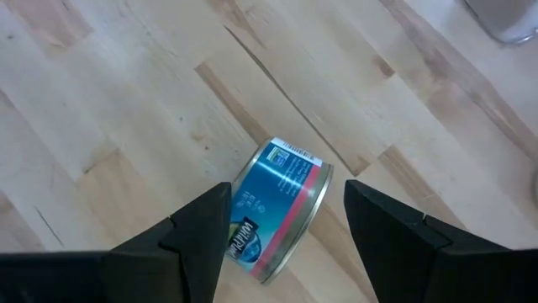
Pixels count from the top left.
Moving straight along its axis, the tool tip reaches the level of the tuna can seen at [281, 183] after 3.3 cm.
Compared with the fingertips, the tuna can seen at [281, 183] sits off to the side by 0.4 cm left.
